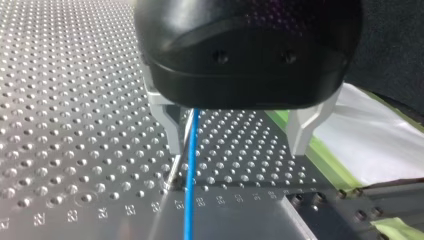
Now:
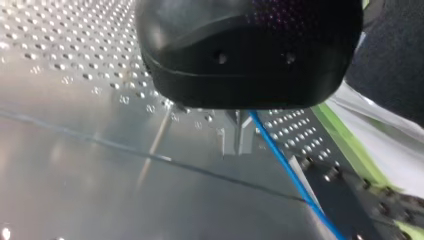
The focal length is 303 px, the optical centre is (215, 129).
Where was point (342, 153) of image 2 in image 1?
[314, 165]
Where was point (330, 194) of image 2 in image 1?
[322, 224]
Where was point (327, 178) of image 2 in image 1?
[315, 207]
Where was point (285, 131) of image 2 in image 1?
[266, 164]
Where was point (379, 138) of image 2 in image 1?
[333, 126]
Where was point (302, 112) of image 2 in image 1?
[269, 129]
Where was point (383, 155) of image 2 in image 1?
[342, 147]
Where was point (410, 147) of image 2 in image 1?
[357, 122]
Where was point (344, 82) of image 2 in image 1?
hidden
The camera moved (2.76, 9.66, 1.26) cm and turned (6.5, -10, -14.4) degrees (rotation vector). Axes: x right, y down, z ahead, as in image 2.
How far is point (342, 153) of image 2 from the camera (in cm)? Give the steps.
Match in image 1: (314, 165)
Lens distortion: small
With the camera's turn undone = (314, 165) rotated by (-6.5, 10, 14.4) degrees = (361, 238)
Disparity in y = 238 - 153 = 85 px
Pixels from centre = 238 - 129 = 109 px
Depth = (focal length * move down - pixels from centre * move ahead) / disparity = (303 * 9.66 - 109 * 1.26) / 85 = (2926.98 - 137.34) / 85 = 2789.64 / 85 = 32.8 cm
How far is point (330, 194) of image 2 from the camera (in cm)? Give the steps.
Match in image 1: (322, 224)
Lens distortion: small
With the camera's turn undone = (322, 224) rotated by (-6.5, 10, 14.4) degrees = (357, 307)
Disparity in y = 307 - 194 = 113 px
Pixels from centre = 307 - 129 = 178 px
Depth = (focal length * move down - pixels from centre * move ahead) / disparity = (303 * 9.66 - 178 * 1.26) / 113 = (2926.98 - 224.28) / 113 = 2702.7 / 113 = 23.9 cm
